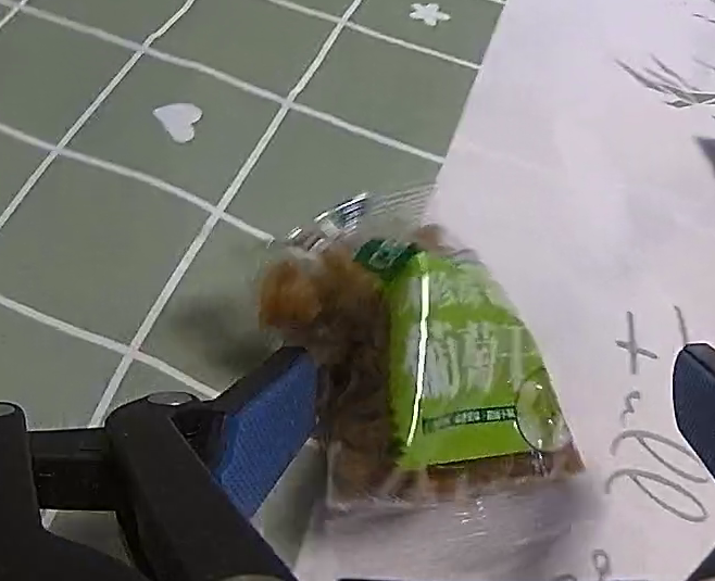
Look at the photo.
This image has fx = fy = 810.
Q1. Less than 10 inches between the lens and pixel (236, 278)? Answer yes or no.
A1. yes

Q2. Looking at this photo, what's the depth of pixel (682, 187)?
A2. roughly 24.1 centimeters

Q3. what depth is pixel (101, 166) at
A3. roughly 20.6 centimeters

